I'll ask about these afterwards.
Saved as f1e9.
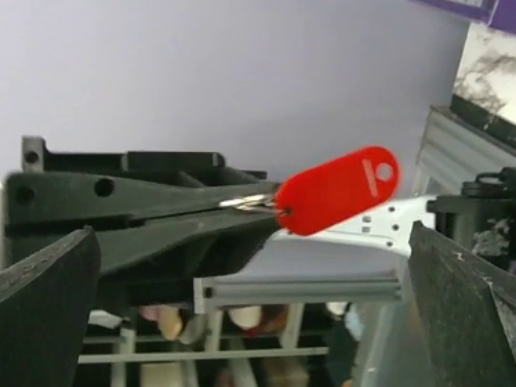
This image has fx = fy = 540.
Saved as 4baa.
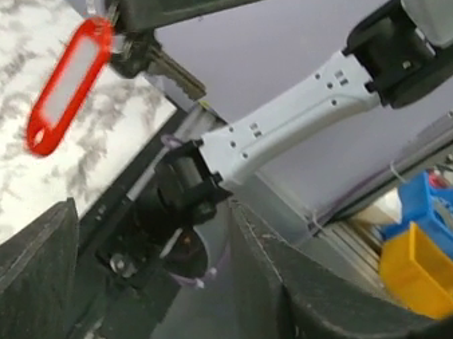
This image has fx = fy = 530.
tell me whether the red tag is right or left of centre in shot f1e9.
right
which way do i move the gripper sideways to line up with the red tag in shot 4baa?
left
